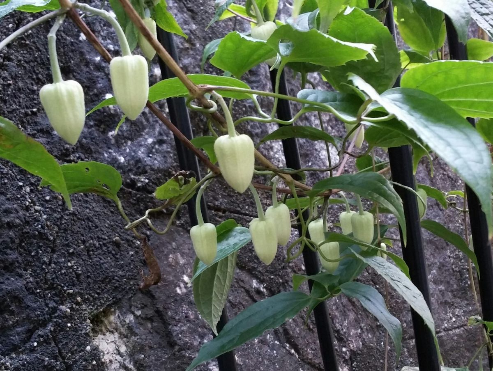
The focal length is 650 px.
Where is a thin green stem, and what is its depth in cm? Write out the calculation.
Location: (282, 97)
Edge pixels: (200, 86), (357, 120)
Size in pixels = sqrt((357 - 200)**2 + (120 - 86)**2) = 161 px
True size ~ 6.5 cm
Distance = focal length * true size / size in pixels = 650 * 6.5 / 161 = 26.2 cm
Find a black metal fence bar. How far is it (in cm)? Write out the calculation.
Location: (414, 238)
Edge pixels: (388, 7), (429, 368)
Size in pixels = sqrt((429 - 388)**2 + (368 - 7)**2) = 363 px
True size ~ 18.4 cm
Distance = focal length * true size / size in pixels = 650 * 18.4 / 363 = 32.9 cm
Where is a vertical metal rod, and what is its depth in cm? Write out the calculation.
Location: (307, 252)
Edge pixels: (275, 69), (332, 370)
Size in pixels = sqrt((332 - 275)**2 + (370 - 69)**2) = 306 px
True size ~ 18.0 cm
Distance = focal length * true size / size in pixels = 650 * 18.0 / 306 = 38.2 cm
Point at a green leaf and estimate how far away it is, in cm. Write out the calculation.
Location: (182, 91)
Edge pixels: (86, 115), (247, 85)
Size in pixels = sqrt((247 - 86)**2 + (115 - 85)**2) = 164 px
True size ~ 7.3 cm
Distance = focal length * true size / size in pixels = 650 * 7.3 / 164 = 28.9 cm
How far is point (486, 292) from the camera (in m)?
0.36
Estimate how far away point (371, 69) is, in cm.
28.3
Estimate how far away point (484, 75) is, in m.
0.25
